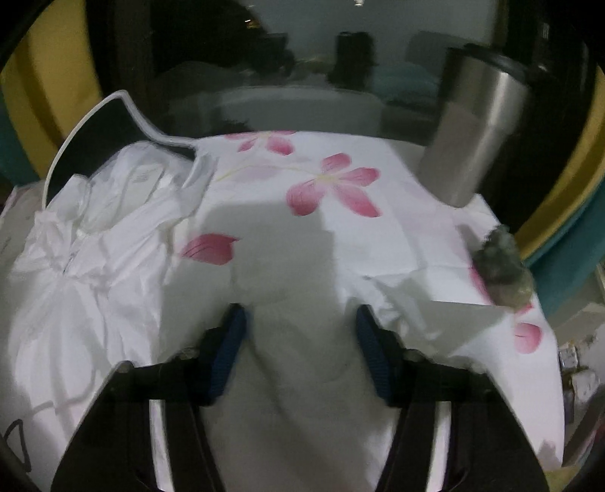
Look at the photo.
Query: Find which of the point at (x=220, y=292) and the point at (x=275, y=360) lies farther from the camera.
Result: point at (x=220, y=292)
Query: For this image, determine the depth of the point at (x=200, y=244). In metres, please. Leave out the unit.
Result: 0.156
Query: Check if the point at (x=142, y=221) is closer to camera than the point at (x=118, y=293).
Result: nope
Query: From where the camera stands, is the point at (x=274, y=165) or the point at (x=101, y=253) closer?
Result: point at (x=101, y=253)
